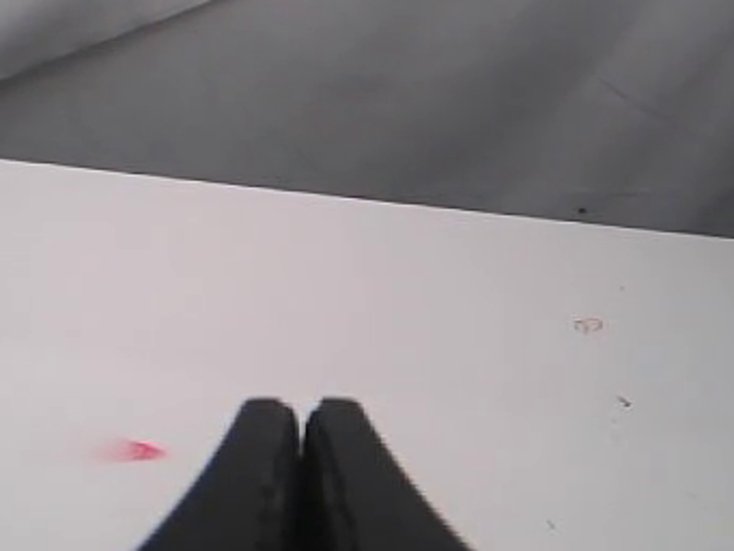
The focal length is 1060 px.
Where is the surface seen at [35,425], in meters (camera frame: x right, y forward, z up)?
(-0.145, 0.458, -0.065)

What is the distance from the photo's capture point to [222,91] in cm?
98.5

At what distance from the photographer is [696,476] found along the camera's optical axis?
0.464 m

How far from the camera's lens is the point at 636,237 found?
671 millimetres

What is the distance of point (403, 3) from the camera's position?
0.939 metres

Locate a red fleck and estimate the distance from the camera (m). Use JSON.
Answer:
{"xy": [140, 448], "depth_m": 0.448}

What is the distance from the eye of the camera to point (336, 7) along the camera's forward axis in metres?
0.943

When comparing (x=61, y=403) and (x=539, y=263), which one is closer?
(x=61, y=403)

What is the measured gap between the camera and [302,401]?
0.489 m

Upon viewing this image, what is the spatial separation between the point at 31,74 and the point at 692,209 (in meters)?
0.632

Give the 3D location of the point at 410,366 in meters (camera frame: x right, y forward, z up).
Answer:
(0.021, 0.522, -0.044)

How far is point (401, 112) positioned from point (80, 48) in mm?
306

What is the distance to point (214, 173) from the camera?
3.358 feet

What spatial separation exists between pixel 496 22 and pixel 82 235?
47.0cm

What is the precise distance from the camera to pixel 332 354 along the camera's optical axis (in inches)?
20.72

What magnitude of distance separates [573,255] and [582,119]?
0.362 m

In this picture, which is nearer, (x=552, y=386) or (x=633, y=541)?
(x=633, y=541)

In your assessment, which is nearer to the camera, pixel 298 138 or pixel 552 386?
pixel 552 386
